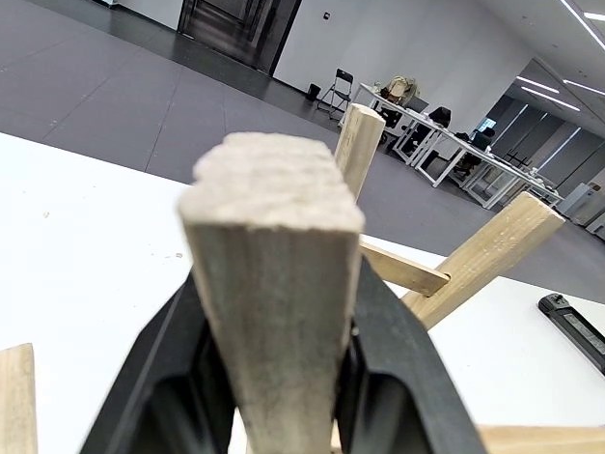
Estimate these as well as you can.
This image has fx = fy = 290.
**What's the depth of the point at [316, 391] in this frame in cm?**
6.4 centimeters

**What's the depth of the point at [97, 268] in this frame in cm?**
27.4 centimeters

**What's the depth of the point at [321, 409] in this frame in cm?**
6.7 centimeters

